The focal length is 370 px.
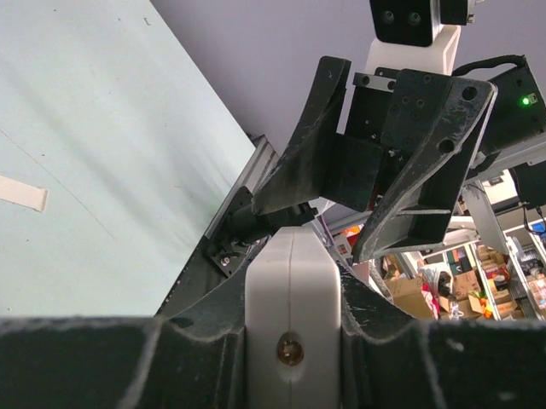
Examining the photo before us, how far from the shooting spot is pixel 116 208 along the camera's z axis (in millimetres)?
474

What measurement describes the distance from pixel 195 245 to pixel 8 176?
248mm

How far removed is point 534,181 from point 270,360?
987 millimetres

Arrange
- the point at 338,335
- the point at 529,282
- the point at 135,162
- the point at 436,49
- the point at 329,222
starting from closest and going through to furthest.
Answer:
the point at 338,335
the point at 436,49
the point at 135,162
the point at 329,222
the point at 529,282

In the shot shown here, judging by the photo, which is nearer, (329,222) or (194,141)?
(194,141)

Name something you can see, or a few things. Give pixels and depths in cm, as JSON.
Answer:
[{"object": "flat white strip", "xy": [9, 189], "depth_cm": 37.9}]

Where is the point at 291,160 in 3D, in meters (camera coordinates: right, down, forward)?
(0.012, -0.027, 0.228)

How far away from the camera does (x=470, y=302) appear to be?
3.936 meters

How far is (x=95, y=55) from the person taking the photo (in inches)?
21.38

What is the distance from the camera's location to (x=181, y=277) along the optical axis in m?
0.516

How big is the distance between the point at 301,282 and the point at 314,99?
198 millimetres

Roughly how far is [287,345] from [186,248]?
49.1 centimetres

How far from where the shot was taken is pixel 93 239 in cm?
43.2

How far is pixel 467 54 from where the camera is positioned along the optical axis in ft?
2.226

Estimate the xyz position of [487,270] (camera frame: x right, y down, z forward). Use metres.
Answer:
(2.512, 0.775, 4.092)

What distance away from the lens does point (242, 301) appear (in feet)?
0.286

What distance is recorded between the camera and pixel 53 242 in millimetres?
394

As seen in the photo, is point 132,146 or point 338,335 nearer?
point 338,335
